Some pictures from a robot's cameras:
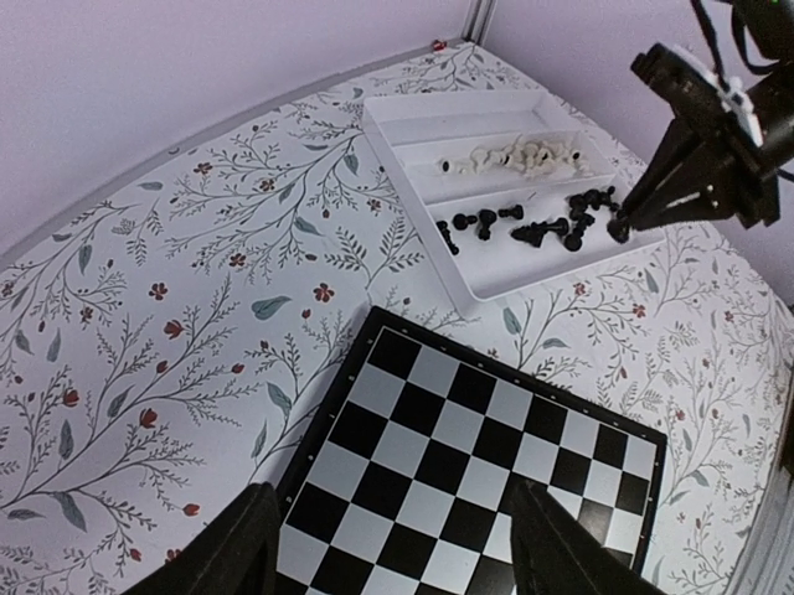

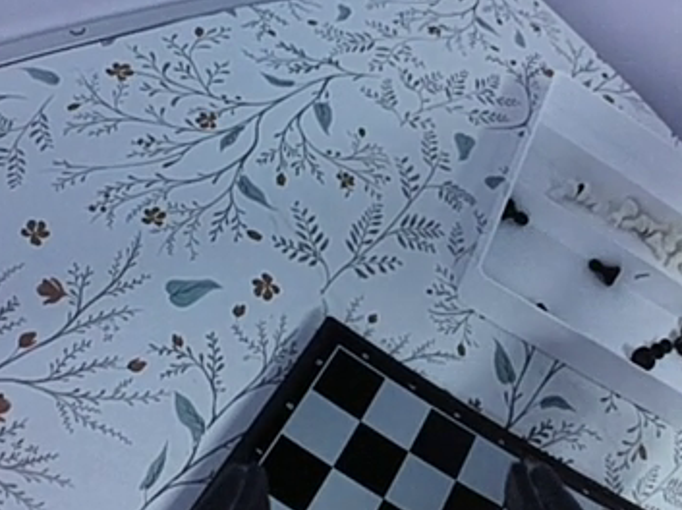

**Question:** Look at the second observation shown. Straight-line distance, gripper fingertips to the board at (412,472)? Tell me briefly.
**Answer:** 259 mm, roughly.

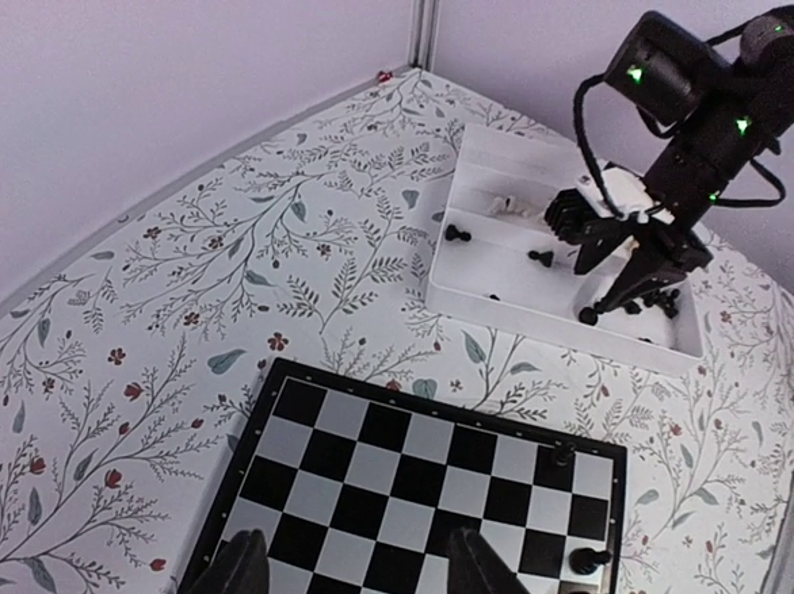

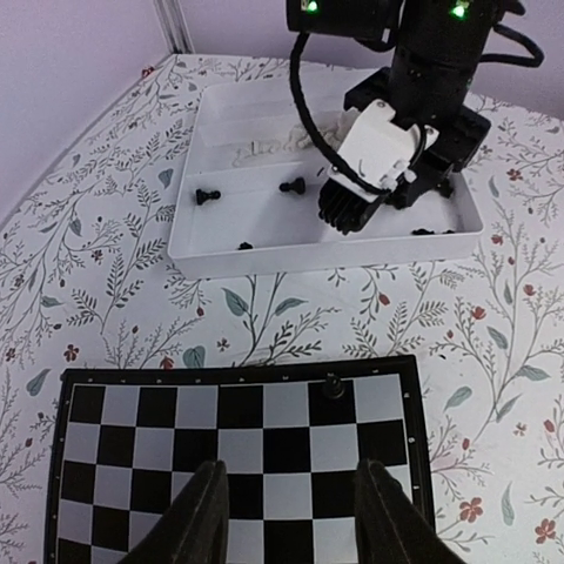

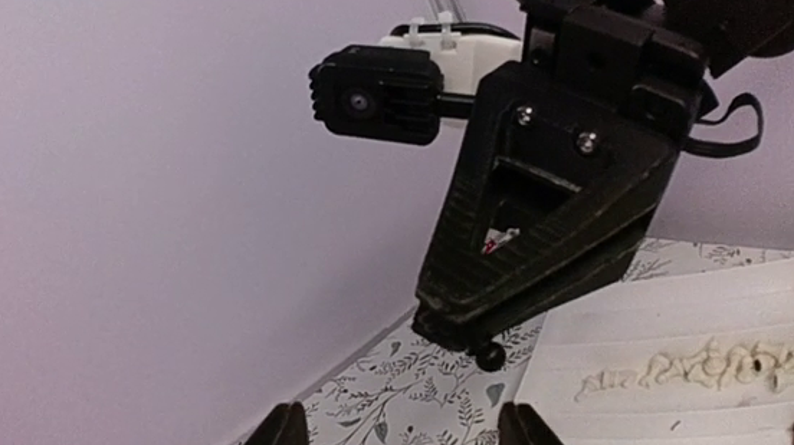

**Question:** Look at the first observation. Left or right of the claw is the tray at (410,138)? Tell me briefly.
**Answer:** Right for the tray at (410,138).

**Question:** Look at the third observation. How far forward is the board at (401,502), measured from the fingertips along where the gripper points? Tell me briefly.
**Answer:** Looks like 144 mm.

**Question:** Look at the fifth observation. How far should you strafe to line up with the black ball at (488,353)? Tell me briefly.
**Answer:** Just about 21 mm right.

